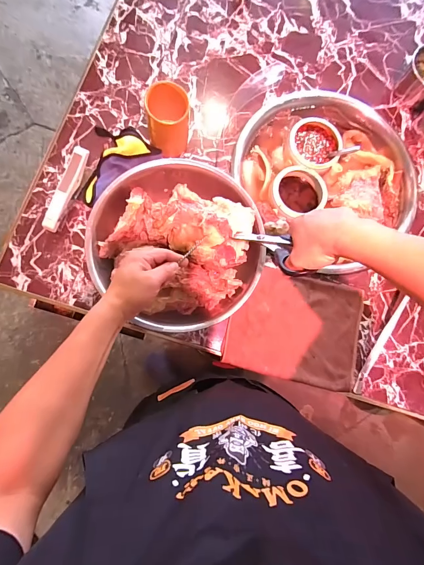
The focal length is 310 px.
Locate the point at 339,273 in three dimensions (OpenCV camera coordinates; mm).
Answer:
(280, -20, 691)

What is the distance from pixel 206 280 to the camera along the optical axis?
0.557 m

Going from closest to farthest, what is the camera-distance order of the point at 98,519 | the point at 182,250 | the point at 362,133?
the point at 98,519 → the point at 182,250 → the point at 362,133

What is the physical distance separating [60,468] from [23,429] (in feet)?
0.213

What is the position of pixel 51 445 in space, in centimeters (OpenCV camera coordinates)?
(-17.6, 17.9, 34.4)

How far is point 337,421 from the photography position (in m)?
1.487

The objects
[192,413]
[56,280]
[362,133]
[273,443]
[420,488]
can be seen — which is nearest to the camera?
[273,443]

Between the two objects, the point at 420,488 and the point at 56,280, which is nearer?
the point at 56,280

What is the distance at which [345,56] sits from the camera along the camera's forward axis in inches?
30.62

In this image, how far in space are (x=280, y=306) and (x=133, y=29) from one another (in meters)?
0.729

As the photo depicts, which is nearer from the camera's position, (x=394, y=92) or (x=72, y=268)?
(x=72, y=268)

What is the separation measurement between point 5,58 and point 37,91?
9.39 inches

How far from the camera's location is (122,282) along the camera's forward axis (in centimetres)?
42.6

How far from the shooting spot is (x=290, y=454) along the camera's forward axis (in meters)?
0.292

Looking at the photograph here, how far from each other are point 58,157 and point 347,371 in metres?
0.764

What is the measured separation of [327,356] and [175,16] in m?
0.866

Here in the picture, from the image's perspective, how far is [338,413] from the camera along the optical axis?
58.52 inches

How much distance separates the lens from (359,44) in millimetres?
785

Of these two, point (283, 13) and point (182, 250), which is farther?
point (283, 13)

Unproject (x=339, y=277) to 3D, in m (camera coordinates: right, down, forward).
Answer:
(0.283, -0.010, 0.697)

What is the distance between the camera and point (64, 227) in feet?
2.145

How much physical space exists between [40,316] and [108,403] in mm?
494

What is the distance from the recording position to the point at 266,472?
0.269m
